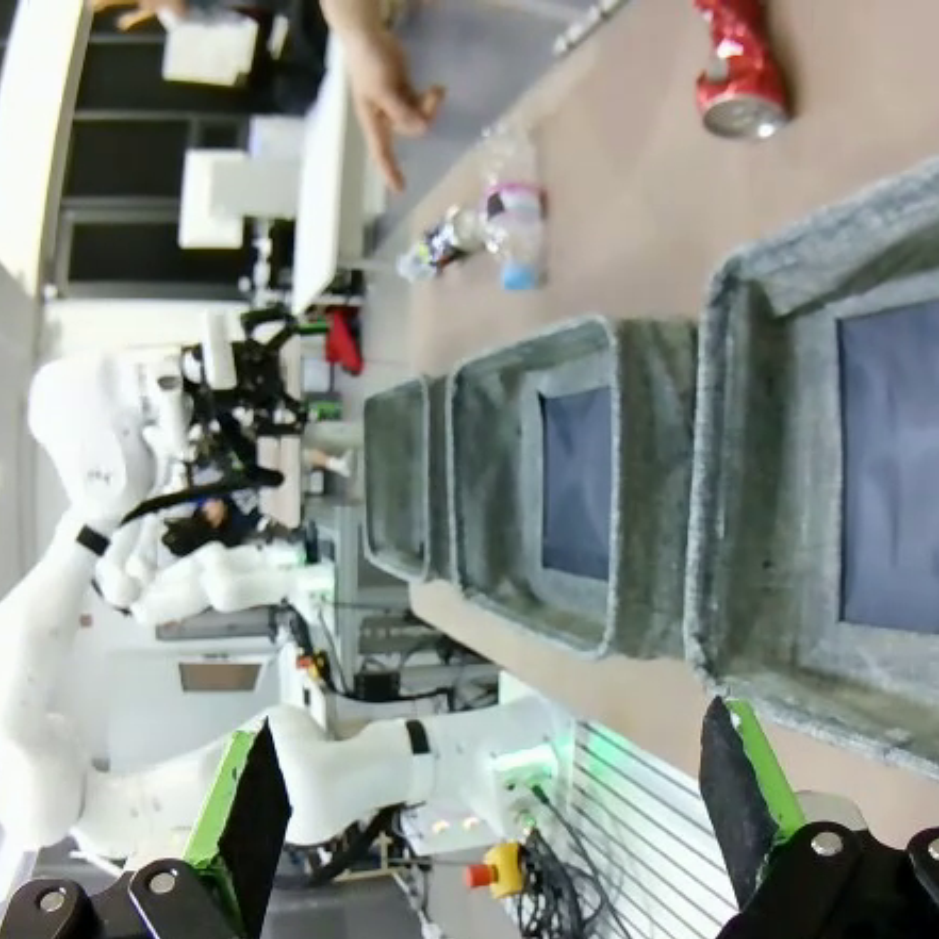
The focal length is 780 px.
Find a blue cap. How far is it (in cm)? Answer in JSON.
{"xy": [520, 277], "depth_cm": 69.4}
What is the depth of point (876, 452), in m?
0.348
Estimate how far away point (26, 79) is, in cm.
451.4
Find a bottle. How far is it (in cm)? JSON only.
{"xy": [516, 201], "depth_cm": 68.1}
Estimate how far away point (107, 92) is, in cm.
507.5
